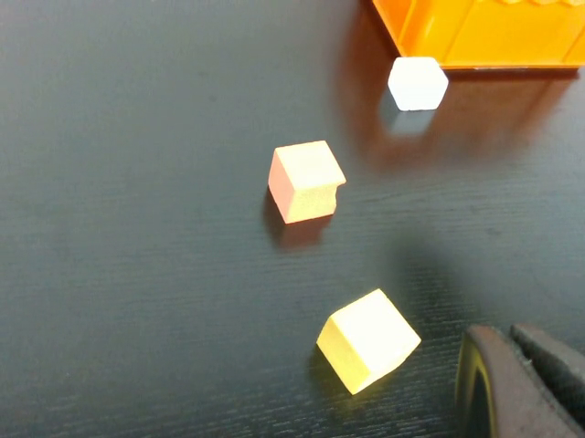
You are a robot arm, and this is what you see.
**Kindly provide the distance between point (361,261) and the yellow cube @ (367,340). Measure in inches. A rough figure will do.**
The distance is about 3 in.

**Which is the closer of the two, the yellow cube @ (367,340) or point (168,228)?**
Closer: the yellow cube @ (367,340)

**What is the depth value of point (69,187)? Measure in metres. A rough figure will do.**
Roughly 0.37 m.

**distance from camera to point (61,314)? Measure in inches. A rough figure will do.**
12 in or so.

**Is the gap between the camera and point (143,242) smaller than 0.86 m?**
yes

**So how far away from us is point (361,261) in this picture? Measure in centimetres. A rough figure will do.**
Close to 37 cm.

